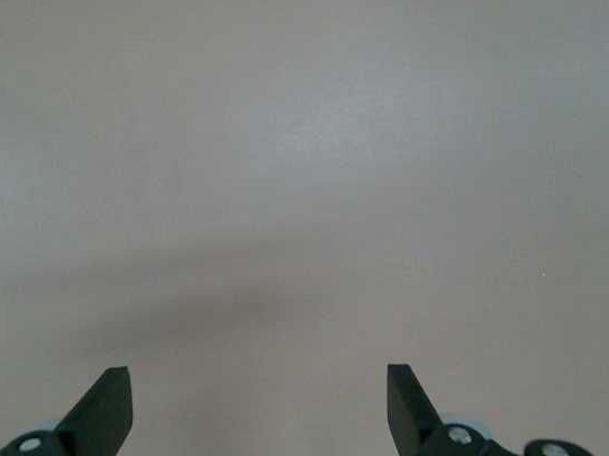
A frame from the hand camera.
What's the z-distance of the surface at [305, 252] from the camera? (in mm)
657 mm
what is distance of the surface at [44, 126] to the camera
(in mm)
613 mm
Quick one: depth of the surface at [182, 79]? (in mm)
617 mm
